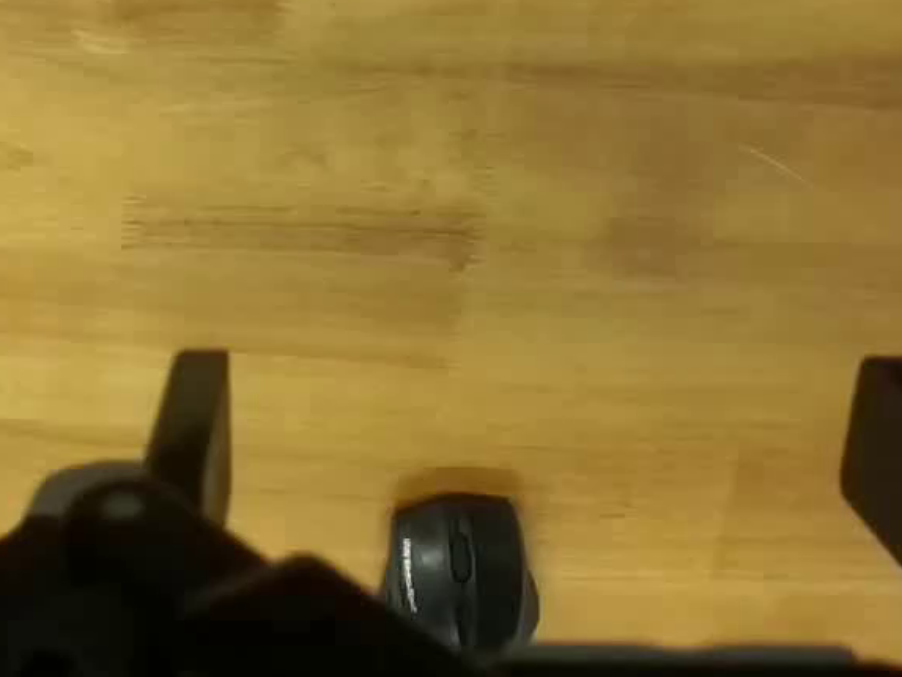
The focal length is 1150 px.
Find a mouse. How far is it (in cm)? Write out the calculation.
Location: (460, 569)
Edges: (384, 574), (531, 574)
Apparent size = 531 - 384 = 147 px
Real size: about 6.1 cm
Distance = focal length * real size / apparent size = 1150 * 6.1 / 147 = 47.7 cm
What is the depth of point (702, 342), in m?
0.468
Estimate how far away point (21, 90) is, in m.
0.407
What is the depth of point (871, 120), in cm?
42.9
